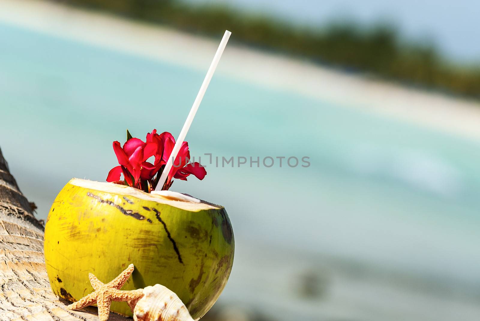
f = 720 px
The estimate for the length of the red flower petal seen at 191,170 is 28 mm.
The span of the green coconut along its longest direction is 153 mm.
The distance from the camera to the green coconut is 573 mm.
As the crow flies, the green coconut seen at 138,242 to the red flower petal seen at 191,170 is 97 mm.
